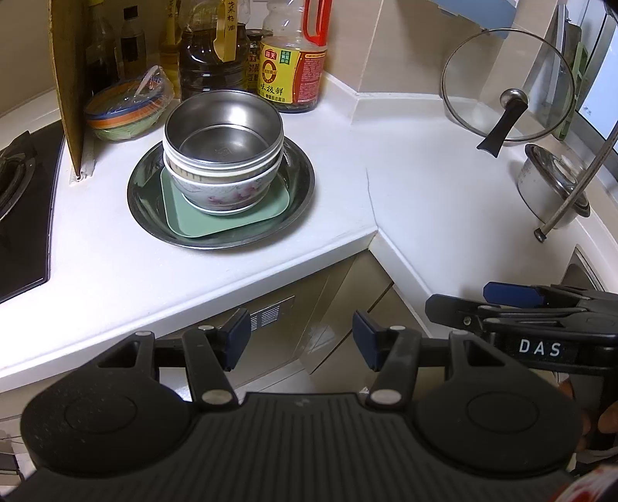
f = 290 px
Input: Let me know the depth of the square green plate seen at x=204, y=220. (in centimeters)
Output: 29.5 centimeters
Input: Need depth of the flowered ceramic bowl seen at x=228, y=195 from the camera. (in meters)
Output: 0.252 meters
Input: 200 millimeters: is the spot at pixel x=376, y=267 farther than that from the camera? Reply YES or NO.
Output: YES
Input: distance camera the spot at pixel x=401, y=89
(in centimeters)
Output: 47.3 centimeters
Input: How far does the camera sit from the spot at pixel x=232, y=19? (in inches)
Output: 10.9 inches
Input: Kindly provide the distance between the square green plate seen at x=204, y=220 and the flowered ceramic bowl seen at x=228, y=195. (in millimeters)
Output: 59 millimeters
